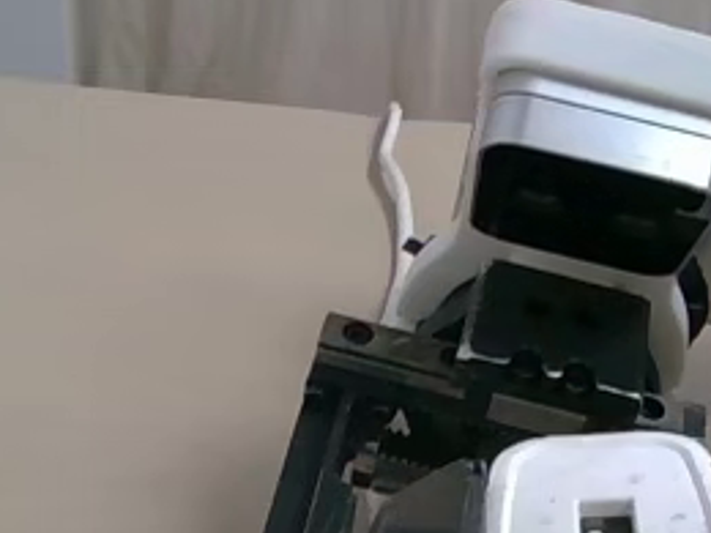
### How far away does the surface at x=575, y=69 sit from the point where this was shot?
It's 17.4 cm away.

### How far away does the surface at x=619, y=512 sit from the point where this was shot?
It's 9.0 cm away.

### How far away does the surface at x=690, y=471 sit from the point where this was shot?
It's 9.3 cm away.

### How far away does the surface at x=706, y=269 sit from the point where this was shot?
It's 28.9 cm away.

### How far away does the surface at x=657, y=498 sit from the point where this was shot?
It's 9.0 cm away.

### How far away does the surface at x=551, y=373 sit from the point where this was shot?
It's 20.0 cm away.

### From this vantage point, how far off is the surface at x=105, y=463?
28.1 cm.

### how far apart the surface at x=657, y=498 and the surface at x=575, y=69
9.9 cm

